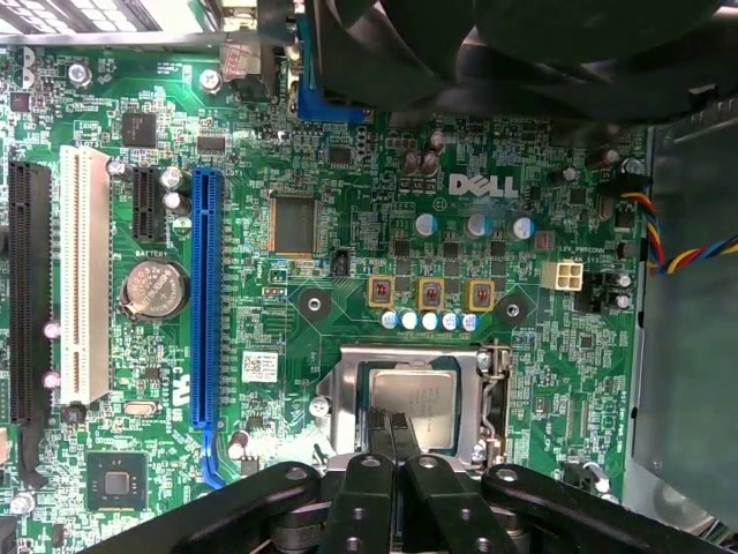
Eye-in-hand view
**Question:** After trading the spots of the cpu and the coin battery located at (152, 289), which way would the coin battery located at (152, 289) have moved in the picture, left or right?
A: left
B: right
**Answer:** B

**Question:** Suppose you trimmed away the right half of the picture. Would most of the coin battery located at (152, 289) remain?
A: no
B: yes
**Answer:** B

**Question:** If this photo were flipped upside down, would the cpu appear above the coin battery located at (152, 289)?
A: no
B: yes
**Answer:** B

